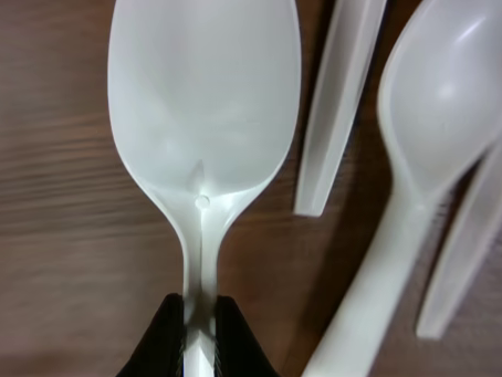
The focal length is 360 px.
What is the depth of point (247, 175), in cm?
8.6
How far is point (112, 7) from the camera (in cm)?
8.9
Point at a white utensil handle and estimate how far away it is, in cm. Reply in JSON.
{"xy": [348, 347], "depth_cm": 11.7}
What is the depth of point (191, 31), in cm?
7.4
